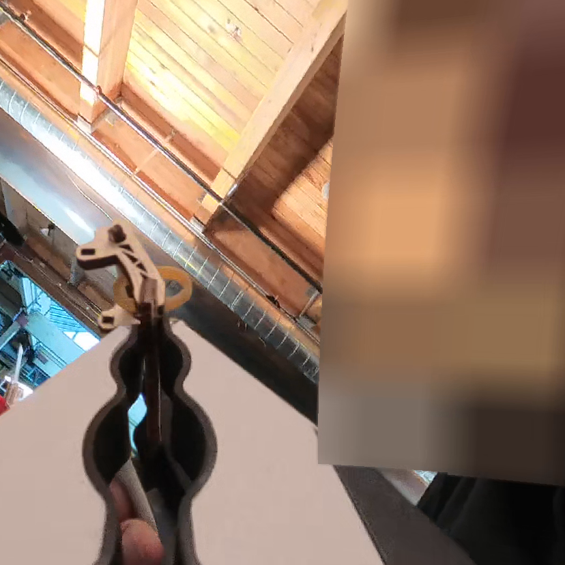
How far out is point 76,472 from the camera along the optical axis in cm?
7.6

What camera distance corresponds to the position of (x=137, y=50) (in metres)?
4.30

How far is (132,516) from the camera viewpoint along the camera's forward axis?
0.573ft

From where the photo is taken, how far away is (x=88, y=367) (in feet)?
0.34

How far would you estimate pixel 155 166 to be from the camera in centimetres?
486.8

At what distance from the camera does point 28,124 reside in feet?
13.91

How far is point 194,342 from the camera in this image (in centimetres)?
11.9
